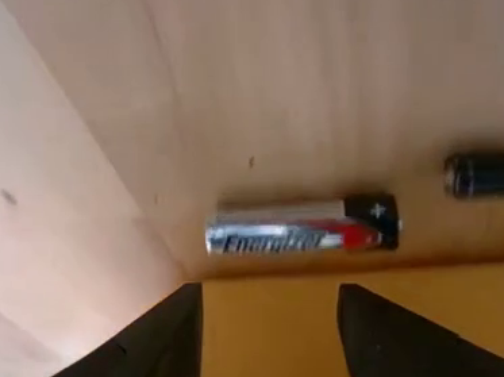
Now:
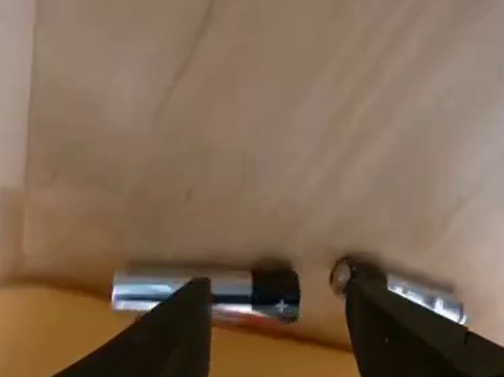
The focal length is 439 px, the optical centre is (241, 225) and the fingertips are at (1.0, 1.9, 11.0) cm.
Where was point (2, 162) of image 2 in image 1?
[120, 201]
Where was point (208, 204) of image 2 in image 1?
[269, 162]
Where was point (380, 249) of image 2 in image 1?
[494, 129]
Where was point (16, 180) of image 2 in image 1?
[136, 210]
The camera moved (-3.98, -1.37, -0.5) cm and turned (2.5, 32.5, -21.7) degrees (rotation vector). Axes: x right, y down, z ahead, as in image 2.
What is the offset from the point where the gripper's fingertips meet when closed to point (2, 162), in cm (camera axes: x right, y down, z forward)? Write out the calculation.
Match in image 1: (120, 201)
Lens distortion: small
Without the rotation = (120, 201) rotated by (-2.5, -32.5, 21.7) degrees = (-209, 93)
Shift in x = -209 - 2 = -211 px
Pixels from centre = -209 - 241 = -450 px
Depth = (focal length * move right - pixels from centre * move ahead) / shift = (439 * (-3.98) - (-450) * (-0.5)) / (-211) = (-1747.22 - 225) / (-211) = -1972.22 / (-211) = 9.3 cm
Right of the camera = (x - centre x) * depth / focal length = (2 - 241) * 9.3 / 439 = -5.1 cm
Down from the camera = (y - centre y) * depth / focal length = (162 - 225) * 9.3 / 439 = -1.3 cm
From the fingertips = (right, down, depth) - fingertips = (-5.1, -1.3, 9.3) - (1.0, 1.9, 11.0) = (-6.1, -3.2, -1.7) cm
Would the fingertips close on that exact spot? no
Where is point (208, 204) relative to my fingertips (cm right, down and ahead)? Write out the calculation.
Match in image 1: (269, 162)
Lens distortion: small
Without the rotation = (269, 162) rotated by (-2.5, -32.5, 21.7) degrees = (29, 140)
Shift in x = 29 - 208 = -179 px
Pixels from centre = 29 - 241 = -212 px
Depth = (focal length * move right - pixels from centre * move ahead) / shift = (439 * (-3.98) - (-212) * (-0.5)) / (-179) = (-1747.22 - 106) / (-179) = -1853.22 / (-179) = 10.4 cm
Right of the camera = (x - centre x) * depth / focal length = (208 - 241) * 10.4 / 439 = -0.8 cm
Down from the camera = (y - centre y) * depth / focal length = (204 - 225) * 10.4 / 439 = -0.5 cm
From the fingertips = (right, down, depth) - fingertips = (-0.8, -0.5, 10.4) - (1.0, 1.9, 11.0) = (-1.8, -2.4, -0.6) cm
Would the fingertips close on that exact spot? no
